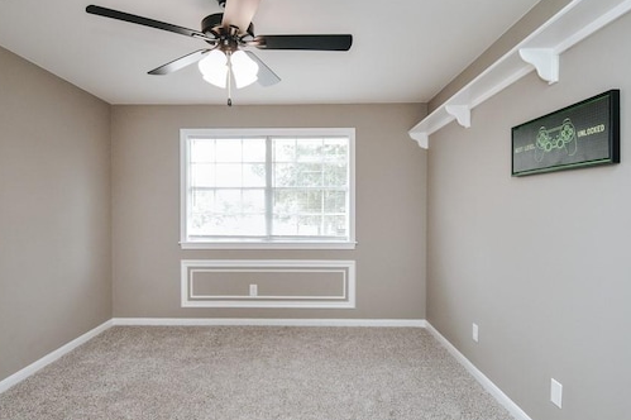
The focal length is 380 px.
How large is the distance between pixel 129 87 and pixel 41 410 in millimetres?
2825

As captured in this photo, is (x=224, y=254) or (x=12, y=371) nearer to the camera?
(x=12, y=371)

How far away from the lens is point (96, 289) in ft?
12.7

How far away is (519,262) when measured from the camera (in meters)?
2.42

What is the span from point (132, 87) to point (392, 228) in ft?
10.1

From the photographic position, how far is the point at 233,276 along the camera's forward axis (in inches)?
167

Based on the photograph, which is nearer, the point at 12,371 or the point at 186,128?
the point at 12,371

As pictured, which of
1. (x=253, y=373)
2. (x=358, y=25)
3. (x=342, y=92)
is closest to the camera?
(x=358, y=25)

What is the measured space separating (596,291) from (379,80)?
8.01 ft

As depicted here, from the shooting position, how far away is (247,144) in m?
4.35

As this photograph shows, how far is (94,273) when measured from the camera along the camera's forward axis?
151 inches

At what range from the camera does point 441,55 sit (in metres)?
2.98

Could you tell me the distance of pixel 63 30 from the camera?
2483mm

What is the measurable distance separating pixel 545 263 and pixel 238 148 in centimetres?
326

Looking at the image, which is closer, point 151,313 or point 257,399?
point 257,399

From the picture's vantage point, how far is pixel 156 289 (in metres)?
4.21

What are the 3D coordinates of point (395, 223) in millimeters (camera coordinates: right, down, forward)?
(887, 154, 4275)

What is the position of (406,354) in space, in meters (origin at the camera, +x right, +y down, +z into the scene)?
(0.82, 1.32, 3.41)

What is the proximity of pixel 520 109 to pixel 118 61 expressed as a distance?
9.73 feet

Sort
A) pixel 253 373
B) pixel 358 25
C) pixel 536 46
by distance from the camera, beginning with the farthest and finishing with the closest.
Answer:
pixel 253 373, pixel 358 25, pixel 536 46

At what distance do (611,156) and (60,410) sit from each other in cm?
338

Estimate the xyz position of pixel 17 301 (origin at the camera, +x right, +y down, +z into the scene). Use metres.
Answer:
(-2.31, 0.71, 2.78)

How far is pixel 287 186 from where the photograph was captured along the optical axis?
435 cm
